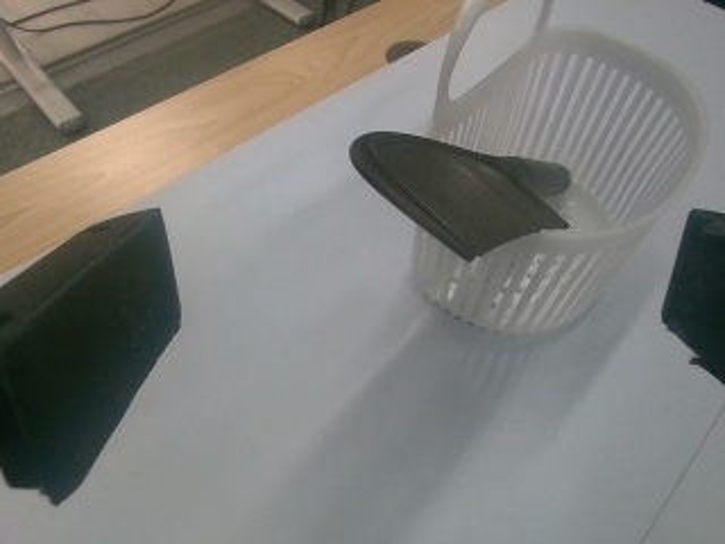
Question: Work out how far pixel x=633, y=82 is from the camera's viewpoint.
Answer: 23.2 cm

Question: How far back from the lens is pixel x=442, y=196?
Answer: 12.9 cm

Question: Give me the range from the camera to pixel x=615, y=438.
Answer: 21.5 cm

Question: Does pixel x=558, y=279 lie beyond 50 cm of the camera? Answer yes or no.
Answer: no

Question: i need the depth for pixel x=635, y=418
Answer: 22.0 cm

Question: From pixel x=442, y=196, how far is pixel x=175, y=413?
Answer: 16.3 cm

